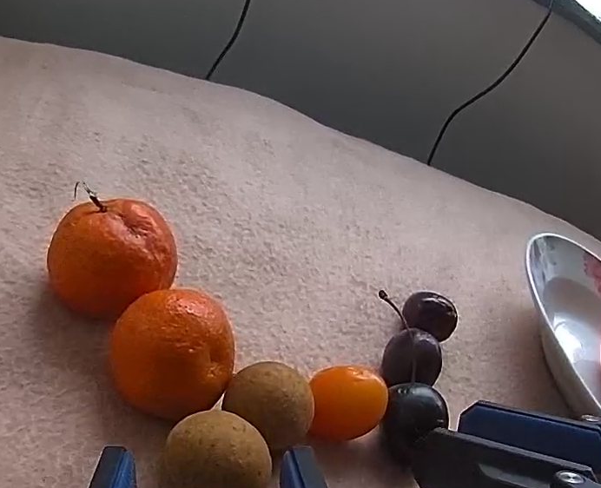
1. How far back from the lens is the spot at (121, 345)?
134 mm, roughly.
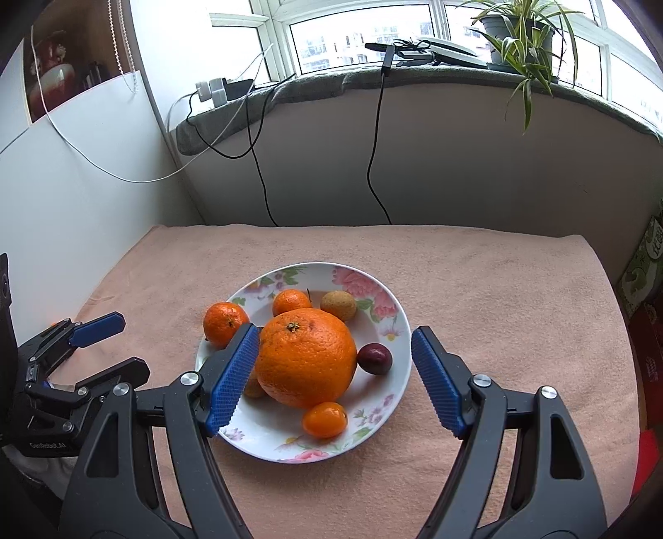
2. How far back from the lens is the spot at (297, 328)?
160 mm, roughly.
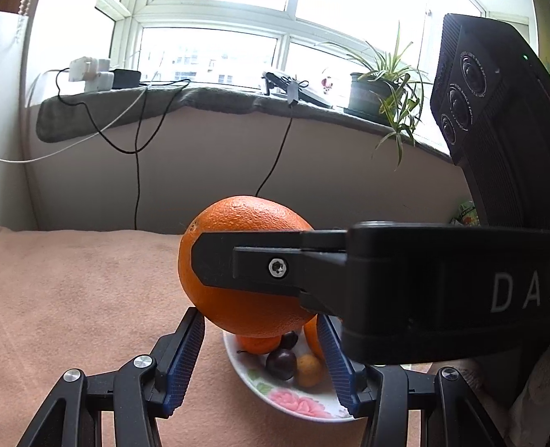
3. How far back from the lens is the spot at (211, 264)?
83 mm, roughly.
